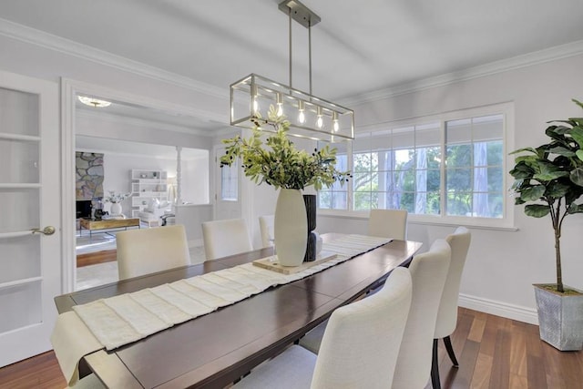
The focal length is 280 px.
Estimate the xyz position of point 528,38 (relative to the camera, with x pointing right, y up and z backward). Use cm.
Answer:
(193, 127, -230)

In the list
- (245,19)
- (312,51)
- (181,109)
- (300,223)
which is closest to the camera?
(300,223)

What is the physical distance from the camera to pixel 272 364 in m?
1.18

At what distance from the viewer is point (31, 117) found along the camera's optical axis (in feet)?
7.22

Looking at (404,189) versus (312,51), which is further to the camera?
(404,189)

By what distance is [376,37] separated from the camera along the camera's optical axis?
2266 millimetres

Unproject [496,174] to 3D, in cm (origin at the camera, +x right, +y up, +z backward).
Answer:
(209, 20, -287)

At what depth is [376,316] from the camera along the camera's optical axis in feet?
2.26

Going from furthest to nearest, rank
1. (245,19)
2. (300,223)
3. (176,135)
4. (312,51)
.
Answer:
1. (176,135)
2. (312,51)
3. (245,19)
4. (300,223)

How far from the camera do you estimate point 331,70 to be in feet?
9.50

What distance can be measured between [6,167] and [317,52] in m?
2.61

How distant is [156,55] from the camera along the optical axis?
254cm

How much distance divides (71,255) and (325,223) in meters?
2.92

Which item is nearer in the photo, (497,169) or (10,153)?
(10,153)

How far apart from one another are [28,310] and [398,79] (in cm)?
401

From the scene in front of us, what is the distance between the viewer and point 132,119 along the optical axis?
4.93 m

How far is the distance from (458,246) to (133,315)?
5.27ft

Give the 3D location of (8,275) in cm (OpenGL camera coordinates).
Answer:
(-212, -61, -212)

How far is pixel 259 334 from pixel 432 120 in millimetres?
3110

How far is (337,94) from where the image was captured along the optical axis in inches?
144

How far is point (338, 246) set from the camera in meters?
2.35

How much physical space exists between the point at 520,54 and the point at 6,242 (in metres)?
4.55
